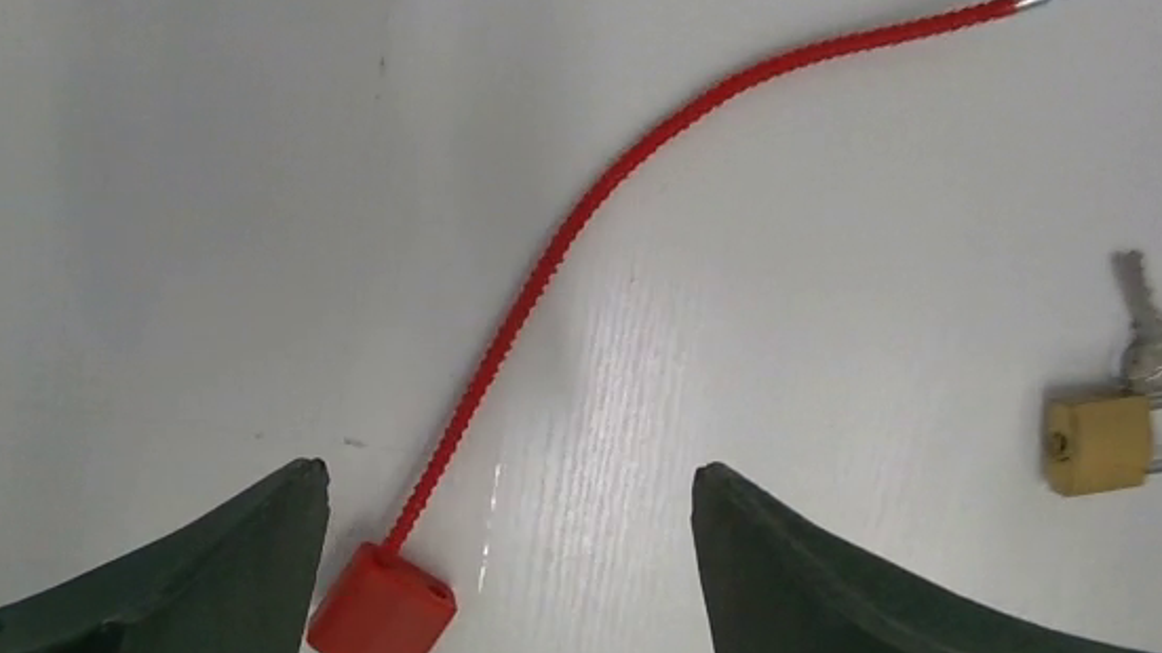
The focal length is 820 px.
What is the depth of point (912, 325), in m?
0.24
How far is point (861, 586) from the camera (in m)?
0.09
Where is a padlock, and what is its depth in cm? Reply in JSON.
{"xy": [1099, 434], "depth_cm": 24.3}
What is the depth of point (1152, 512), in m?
0.26
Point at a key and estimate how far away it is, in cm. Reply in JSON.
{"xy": [1156, 365], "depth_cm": 25.1}
